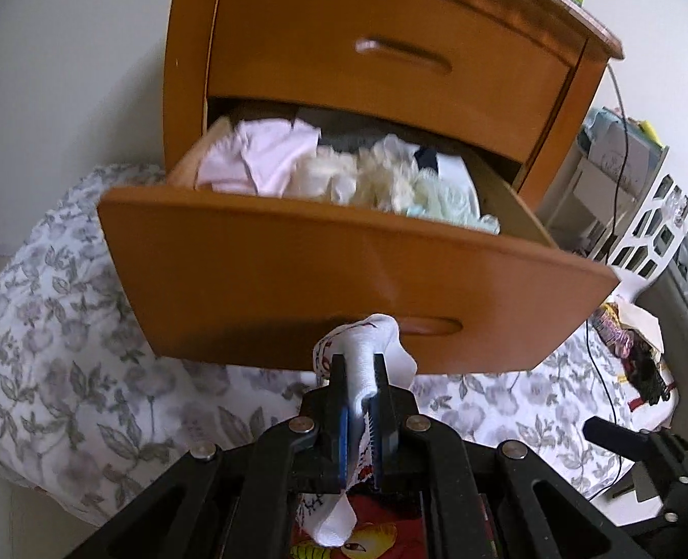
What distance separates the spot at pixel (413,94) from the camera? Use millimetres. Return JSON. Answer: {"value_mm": 278}
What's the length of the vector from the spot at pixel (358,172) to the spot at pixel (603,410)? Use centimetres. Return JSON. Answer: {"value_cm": 67.2}
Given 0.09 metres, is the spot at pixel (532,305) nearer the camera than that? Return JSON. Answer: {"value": false}
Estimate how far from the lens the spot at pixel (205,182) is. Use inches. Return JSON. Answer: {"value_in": 9.3}
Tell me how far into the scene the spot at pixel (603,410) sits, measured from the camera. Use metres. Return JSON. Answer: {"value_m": 0.447}
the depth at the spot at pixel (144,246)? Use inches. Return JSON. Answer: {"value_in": 5.8}
